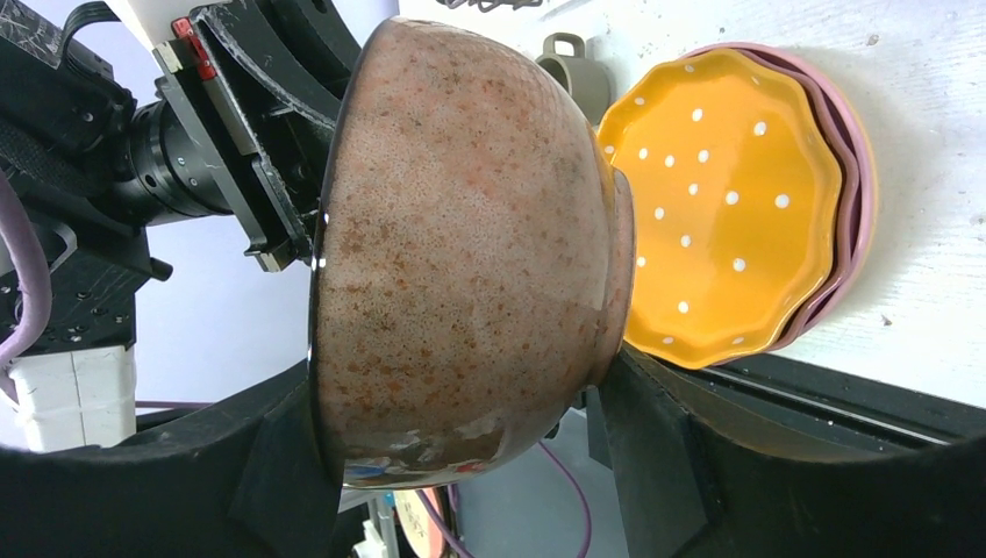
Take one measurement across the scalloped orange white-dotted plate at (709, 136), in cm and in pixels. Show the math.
True span ~ 17.8 cm
Edges: (705, 53), (746, 354)
Span in the image = sqrt((746 - 705)**2 + (354 - 53)**2) = 304 px
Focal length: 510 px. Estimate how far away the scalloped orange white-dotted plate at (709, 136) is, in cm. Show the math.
Distance = focal length * true span / span in the image = 510 * 17.8 / 304 = 29.9 cm
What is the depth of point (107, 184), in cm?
22.5
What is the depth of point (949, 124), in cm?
24.8
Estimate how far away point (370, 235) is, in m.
0.093
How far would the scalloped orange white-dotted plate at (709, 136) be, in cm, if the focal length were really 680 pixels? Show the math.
Distance = focal length * true span / span in the image = 680 * 17.8 / 304 = 39.8 cm
